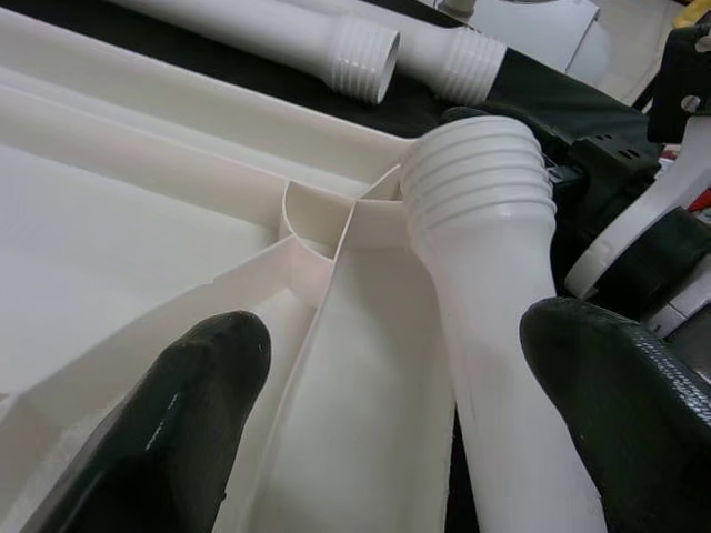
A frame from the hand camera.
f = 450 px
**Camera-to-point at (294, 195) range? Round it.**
Approximately 0.21 meters

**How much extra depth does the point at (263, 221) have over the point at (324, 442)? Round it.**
Approximately 0.06 meters

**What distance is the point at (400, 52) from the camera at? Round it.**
Approximately 0.32 meters

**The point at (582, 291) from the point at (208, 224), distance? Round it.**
Approximately 0.17 meters

